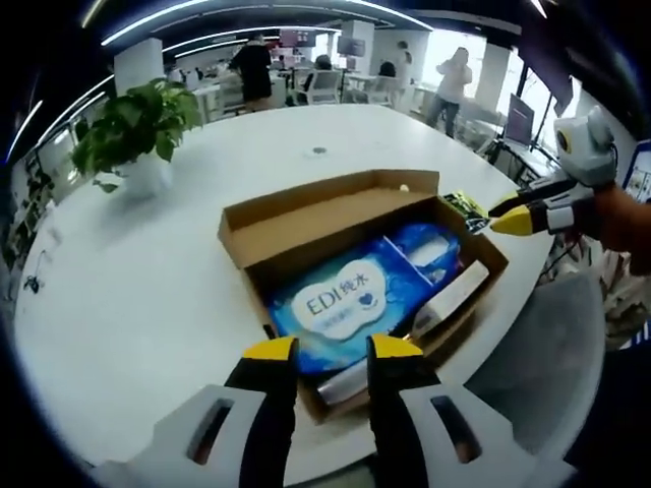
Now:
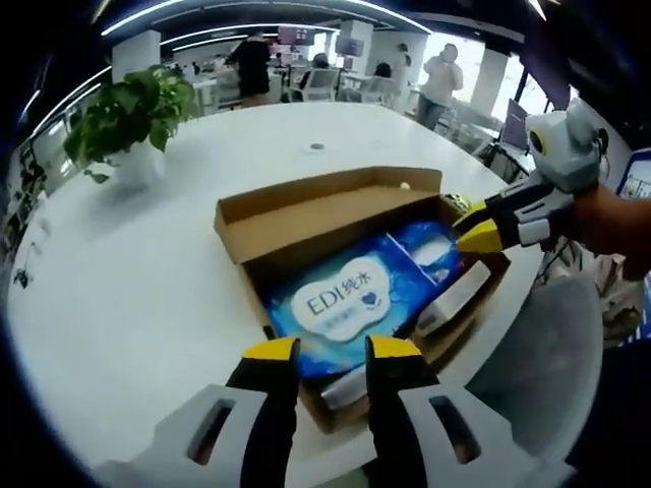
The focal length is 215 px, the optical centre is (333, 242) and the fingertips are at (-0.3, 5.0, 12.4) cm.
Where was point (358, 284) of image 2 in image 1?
[355, 285]
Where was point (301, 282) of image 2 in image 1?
[302, 284]
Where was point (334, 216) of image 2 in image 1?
[334, 219]
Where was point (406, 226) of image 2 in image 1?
[403, 228]
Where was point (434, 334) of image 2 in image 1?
[431, 334]
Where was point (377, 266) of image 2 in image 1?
[374, 268]
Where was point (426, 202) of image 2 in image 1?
[423, 204]
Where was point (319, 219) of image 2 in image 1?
[318, 224]
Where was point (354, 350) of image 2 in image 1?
[351, 348]
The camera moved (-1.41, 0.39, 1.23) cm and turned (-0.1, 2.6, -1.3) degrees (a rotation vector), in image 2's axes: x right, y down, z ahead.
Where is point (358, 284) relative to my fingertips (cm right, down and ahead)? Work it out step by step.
Same point in image 1: (355, 285)
Lens distortion: small
Corrected for the turn = (355, 285) rotated by (0.1, -2.6, 1.3) degrees = (344, 285)
Parallax in x = 344 - 358 = -14 px
Pixels from centre = 344 - 333 = 11 px
Depth = (focal length * move right - pixels from centre * move ahead) / parallax = (215 * (-1.41) - 11 * 1.23) / (-14) = (-303.15 - 13.53) / (-14) = -316.68 / (-14) = 22.6 cm
Right of the camera = (x - centre x) * depth / focal length = (358 - 333) * 22.6 / 215 = 2.6 cm
Down from the camera = (y - centre y) * depth / focal length = (284 - 242) * 22.6 / 215 = 4.4 cm
Offset = (right, down, depth) - fingertips = (2.6, 4.4, 22.6) - (-0.3, 5.0, 12.4) = (2.9, -0.6, 10.2) cm
If I closed now, would that point be between the fingertips? no
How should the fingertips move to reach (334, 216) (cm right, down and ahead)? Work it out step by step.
Same point in image 1: (334, 219)
Lens distortion: small
Corrected for the turn = (334, 219) rotated by (0.1, -2.6, 1.3) degrees = (325, 219)
Parallax in x = 325 - 334 = -9 px, too small to triangulate
Depth ~ 25.7 cm
Right of the camera = (x - centre x) * depth / focal length = (334 - 333) * 25.7 / 215 = 0.1 cm
Down from the camera = (y - centre y) * depth / focal length = (216 - 242) * 25.7 / 215 = -3.1 cm
Offset = (right, down, depth) - fingertips = (0.1, -3.1, 25.7) - (-0.3, 5.0, 12.4) = (0.4, -8.1, 13.3) cm
If I closed now, would that point be between the fingertips? no
